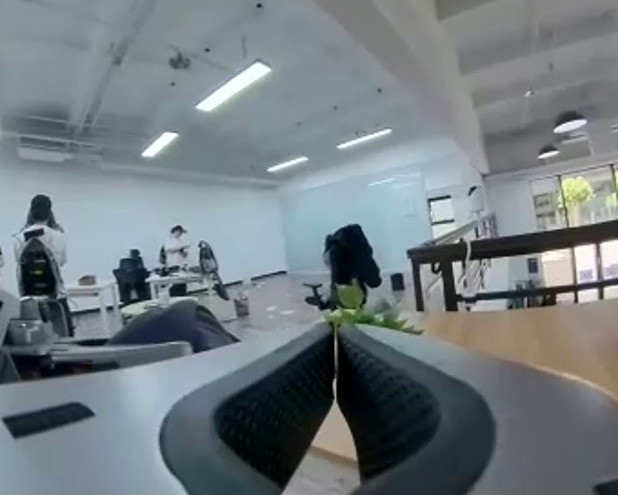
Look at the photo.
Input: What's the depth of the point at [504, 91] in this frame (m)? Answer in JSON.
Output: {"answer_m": 3.57}
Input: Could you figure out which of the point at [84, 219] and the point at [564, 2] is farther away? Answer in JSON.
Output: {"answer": "point at [84, 219]"}
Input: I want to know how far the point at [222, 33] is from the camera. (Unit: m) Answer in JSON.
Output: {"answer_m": 2.43}
